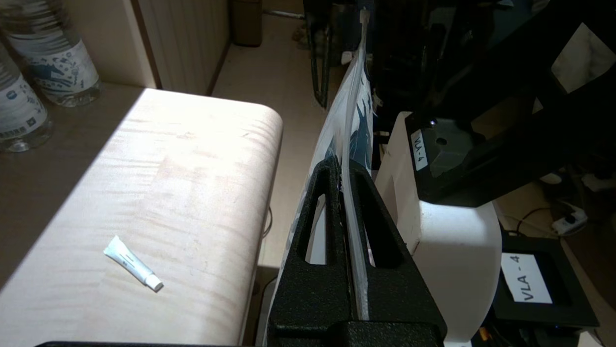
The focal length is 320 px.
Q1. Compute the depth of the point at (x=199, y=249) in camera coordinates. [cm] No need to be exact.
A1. ~33 cm

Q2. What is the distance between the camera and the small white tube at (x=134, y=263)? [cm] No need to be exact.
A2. ~31 cm

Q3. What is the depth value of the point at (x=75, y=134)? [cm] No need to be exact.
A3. ~40 cm

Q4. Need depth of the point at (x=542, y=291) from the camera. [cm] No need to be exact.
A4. ~39 cm

